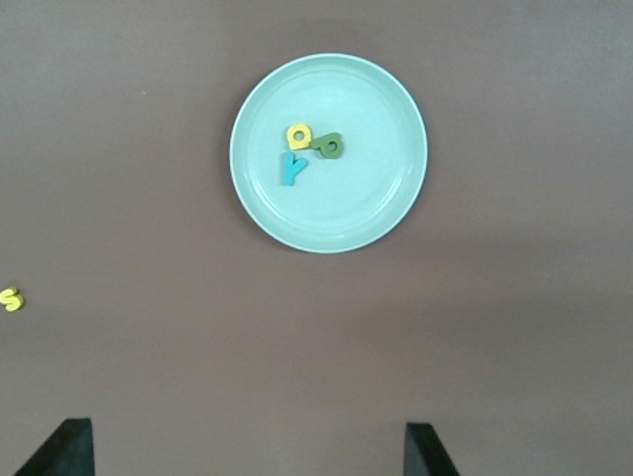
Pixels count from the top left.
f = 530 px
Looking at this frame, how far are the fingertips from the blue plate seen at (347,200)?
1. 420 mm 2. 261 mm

1

